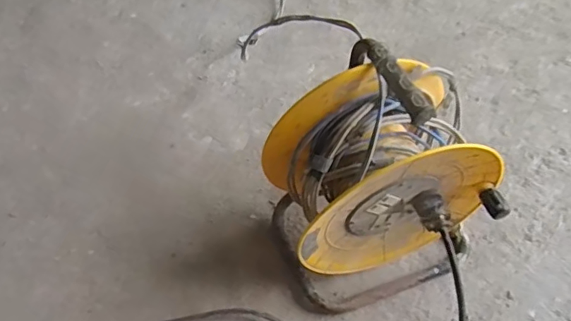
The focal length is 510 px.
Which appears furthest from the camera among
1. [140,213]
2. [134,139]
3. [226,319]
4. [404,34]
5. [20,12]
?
[20,12]

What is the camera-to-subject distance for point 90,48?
1.142 metres

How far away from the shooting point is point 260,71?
1.095 m

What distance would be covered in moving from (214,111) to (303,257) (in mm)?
450

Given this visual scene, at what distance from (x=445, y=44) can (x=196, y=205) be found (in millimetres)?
650

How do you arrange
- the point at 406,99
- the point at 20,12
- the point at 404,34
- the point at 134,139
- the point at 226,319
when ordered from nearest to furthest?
1. the point at 406,99
2. the point at 226,319
3. the point at 134,139
4. the point at 404,34
5. the point at 20,12

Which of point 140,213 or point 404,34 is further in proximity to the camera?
point 404,34

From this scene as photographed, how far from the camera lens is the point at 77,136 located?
0.987 m

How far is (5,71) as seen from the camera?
1.112 meters

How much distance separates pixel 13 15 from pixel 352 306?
3.643 feet

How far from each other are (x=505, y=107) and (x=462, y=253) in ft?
1.170

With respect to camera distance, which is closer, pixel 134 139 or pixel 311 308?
pixel 311 308

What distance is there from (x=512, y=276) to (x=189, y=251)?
499 mm

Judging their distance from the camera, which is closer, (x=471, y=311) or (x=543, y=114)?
(x=471, y=311)

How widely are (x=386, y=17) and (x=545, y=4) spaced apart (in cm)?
35.7

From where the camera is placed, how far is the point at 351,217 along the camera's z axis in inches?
25.64

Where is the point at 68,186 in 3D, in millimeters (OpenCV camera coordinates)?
(-401, 48, 912)

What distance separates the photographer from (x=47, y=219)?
0.857 meters

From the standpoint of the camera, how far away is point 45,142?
97.3cm

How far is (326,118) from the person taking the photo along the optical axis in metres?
0.649

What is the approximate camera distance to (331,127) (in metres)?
0.650

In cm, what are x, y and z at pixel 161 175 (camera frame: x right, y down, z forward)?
(-23.0, 2.8, 92.5)

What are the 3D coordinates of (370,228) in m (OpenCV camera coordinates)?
(0.114, 0.093, 0.696)
